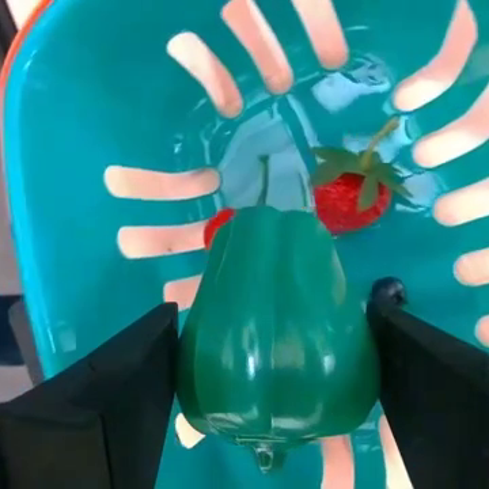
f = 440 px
What's the depth to the strawberry?
1) 17.3 centimeters
2) 30.0 centimeters
1)
is the green pepper over 7.5 centimeters wide
1) No
2) Yes
1)
